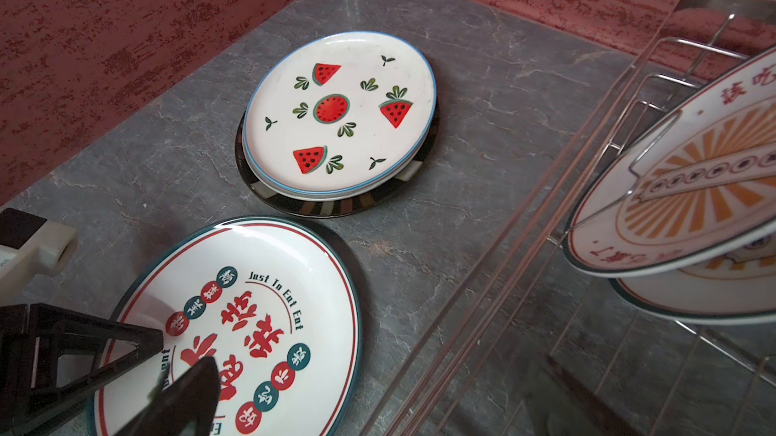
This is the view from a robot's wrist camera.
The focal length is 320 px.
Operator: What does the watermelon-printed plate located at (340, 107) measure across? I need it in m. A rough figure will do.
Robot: 0.20 m
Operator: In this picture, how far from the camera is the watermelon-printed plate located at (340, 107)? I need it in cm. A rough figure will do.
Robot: 34 cm
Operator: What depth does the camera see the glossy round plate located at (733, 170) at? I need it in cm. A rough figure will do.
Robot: 17 cm
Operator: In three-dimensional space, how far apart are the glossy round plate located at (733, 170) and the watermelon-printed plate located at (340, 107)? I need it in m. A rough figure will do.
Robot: 0.30 m
